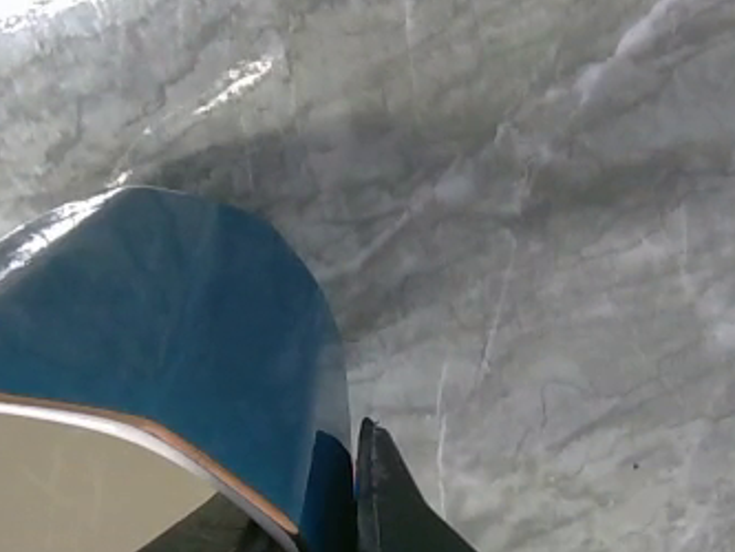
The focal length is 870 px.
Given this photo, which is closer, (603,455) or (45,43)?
(45,43)

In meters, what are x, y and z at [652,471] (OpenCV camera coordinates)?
(0.071, 0.049, 0.215)

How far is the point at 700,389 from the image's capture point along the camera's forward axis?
0.673 ft

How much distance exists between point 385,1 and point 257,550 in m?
0.12

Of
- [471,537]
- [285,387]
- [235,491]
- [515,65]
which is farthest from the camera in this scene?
[471,537]

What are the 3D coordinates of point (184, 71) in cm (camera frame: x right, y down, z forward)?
(-3.9, -4.3, 18.8)

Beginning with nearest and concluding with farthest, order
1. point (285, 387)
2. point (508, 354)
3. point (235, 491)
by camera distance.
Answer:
point (235, 491), point (285, 387), point (508, 354)

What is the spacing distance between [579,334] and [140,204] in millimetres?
103

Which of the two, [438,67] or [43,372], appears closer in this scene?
[43,372]

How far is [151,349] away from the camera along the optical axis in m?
0.11

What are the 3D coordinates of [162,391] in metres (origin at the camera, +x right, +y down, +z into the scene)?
(-0.024, 0.014, 0.102)

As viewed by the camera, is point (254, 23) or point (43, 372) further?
point (254, 23)

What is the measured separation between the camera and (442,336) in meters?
0.21

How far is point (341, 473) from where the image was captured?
0.402 feet

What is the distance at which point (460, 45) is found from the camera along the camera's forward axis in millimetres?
181

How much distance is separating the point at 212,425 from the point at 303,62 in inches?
4.12

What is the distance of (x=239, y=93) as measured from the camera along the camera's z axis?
0.19 meters

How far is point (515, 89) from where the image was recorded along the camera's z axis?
0.18 m

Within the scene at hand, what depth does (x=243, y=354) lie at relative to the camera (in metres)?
0.12

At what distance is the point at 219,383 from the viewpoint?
0.11 m

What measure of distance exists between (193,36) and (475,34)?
59mm

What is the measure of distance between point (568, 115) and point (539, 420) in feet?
0.24

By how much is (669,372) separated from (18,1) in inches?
6.57
